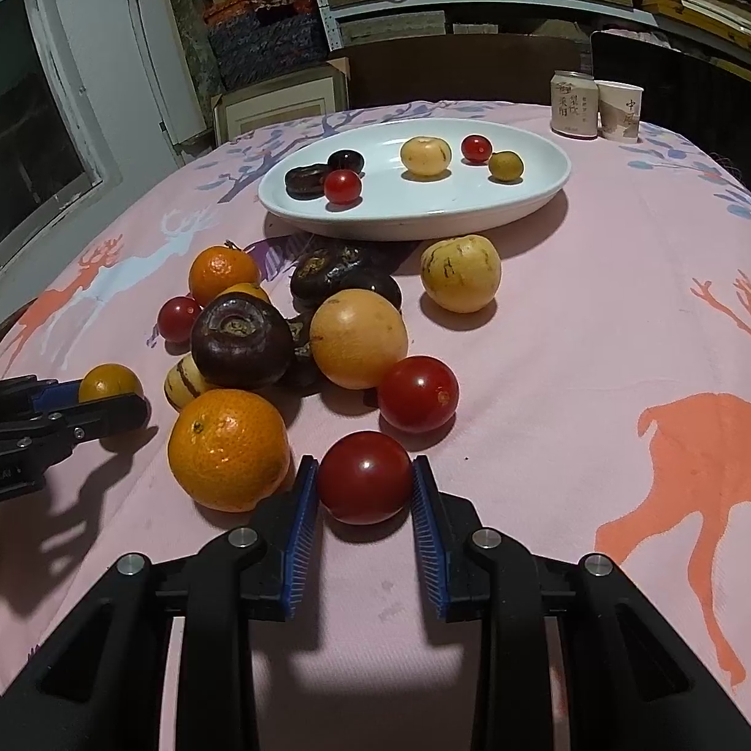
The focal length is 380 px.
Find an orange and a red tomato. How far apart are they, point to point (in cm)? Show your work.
Orange: pixel (229, 449), depth ≈ 11.4 cm
Red tomato: pixel (365, 477), depth ≈ 11.0 cm
Offset across the image ≈ 4.4 cm
Depth offset = 11.4 - 11.0 = 0.4 cm
Distance = √(offset across the image² + depth offset²) = √(4.4² + 0.4²) = 4.4 cm
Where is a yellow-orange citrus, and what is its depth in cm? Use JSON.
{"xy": [110, 384], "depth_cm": 15.8}
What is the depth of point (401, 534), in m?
0.122
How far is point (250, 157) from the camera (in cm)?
48.5
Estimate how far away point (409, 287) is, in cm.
20.9
